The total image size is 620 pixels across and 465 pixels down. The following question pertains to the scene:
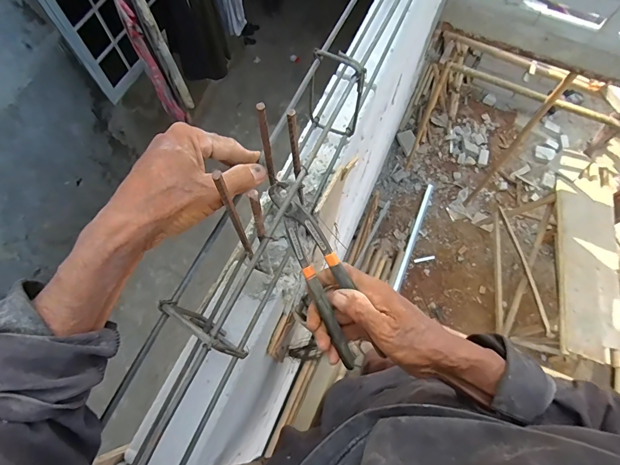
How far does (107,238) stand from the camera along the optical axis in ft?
0.80

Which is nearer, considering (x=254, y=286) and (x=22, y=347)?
(x=22, y=347)

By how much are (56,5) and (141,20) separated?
0.67 metres

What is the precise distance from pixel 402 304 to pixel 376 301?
2.6cm

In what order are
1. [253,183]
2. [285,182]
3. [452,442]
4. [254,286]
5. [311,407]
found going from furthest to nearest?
[311,407] > [254,286] > [285,182] > [253,183] > [452,442]

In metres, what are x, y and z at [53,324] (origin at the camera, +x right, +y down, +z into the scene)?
(-0.164, 0.059, 0.223)

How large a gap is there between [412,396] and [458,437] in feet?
0.57

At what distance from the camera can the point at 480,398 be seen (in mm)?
356

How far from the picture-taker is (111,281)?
10.00 inches

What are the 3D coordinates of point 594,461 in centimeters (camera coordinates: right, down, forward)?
(15.8, 12.7, 19.5)

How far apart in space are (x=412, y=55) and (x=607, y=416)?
2.11 metres

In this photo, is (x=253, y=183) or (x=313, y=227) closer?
(x=253, y=183)

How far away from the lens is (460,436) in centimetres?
25.5

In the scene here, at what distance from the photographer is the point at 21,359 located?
203mm

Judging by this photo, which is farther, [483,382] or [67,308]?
[483,382]

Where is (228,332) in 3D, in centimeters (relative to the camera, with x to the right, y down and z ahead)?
(-9.7, 12.0, 41.8)

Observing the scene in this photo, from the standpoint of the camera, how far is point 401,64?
6.917 ft

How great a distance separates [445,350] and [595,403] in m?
0.15

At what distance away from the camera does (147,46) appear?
6.690 feet

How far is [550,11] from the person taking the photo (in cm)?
204.6

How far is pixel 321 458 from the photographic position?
0.29 metres

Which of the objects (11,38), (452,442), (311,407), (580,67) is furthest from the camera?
(580,67)

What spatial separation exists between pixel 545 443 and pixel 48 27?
2909 millimetres
